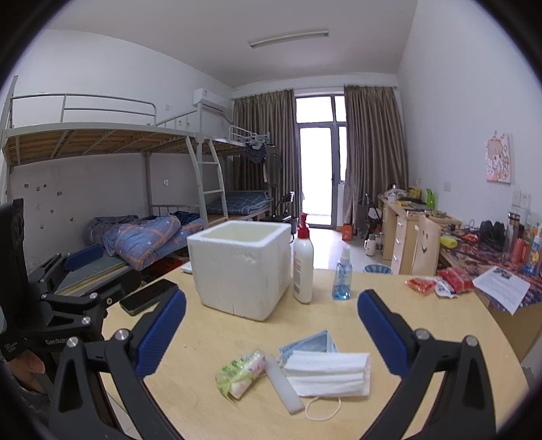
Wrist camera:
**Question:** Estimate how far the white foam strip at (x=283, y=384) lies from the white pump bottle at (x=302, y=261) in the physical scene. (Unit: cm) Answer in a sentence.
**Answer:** The white pump bottle at (x=302, y=261) and the white foam strip at (x=283, y=384) sit about 24.6 cm from each other.

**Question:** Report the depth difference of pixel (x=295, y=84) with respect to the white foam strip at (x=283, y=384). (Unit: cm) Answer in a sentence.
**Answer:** In this image, pixel (x=295, y=84) is behind the white foam strip at (x=283, y=384) by roughly 302.6 cm.

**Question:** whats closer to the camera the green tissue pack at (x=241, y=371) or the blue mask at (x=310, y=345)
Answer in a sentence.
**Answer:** Of the green tissue pack at (x=241, y=371) and the blue mask at (x=310, y=345), the lower depth value goes to the green tissue pack.

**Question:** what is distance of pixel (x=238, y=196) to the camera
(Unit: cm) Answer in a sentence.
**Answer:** The distance between the lens and pixel (x=238, y=196) is 361.9 cm.

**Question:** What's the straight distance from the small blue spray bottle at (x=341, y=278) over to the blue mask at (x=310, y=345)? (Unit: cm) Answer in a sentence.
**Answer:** distance from the small blue spray bottle at (x=341, y=278) to the blue mask at (x=310, y=345) is roughly 19.8 cm

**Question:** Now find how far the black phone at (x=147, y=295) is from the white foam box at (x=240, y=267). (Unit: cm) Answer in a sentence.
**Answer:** The straight-line distance between the white foam box at (x=240, y=267) and the black phone at (x=147, y=295) is 27.8 cm.

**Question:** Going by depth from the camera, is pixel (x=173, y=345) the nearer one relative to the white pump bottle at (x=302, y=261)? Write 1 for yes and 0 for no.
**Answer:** 1

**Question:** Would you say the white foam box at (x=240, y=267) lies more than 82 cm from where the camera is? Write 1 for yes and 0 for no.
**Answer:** 0

